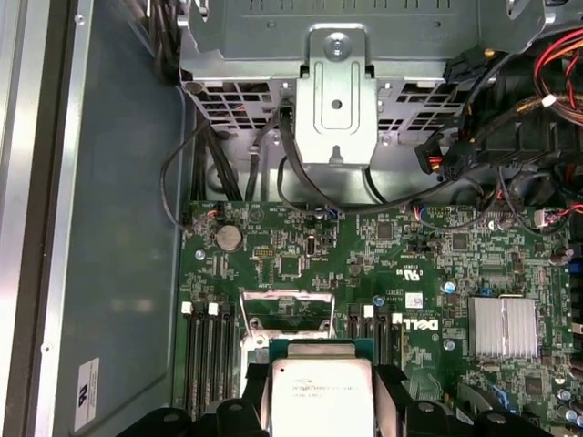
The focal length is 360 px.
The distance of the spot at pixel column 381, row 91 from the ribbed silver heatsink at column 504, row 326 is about 0.191 m.
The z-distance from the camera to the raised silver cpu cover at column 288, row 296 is 0.282 m.
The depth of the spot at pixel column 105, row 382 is 0.191 m.
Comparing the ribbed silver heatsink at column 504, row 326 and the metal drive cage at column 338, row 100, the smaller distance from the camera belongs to the metal drive cage.
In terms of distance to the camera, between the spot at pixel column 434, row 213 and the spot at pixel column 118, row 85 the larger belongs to the spot at pixel column 434, row 213.
